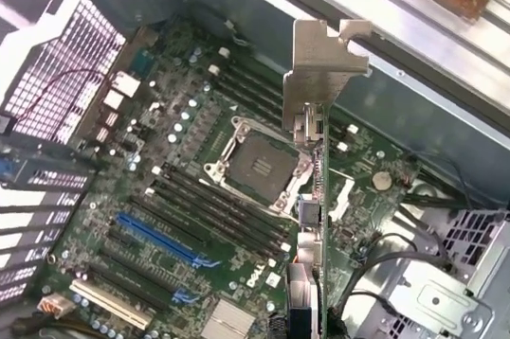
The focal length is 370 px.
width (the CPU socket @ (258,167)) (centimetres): 9
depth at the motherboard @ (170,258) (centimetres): 38
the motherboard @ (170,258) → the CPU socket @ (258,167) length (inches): 5
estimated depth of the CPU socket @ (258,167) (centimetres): 38
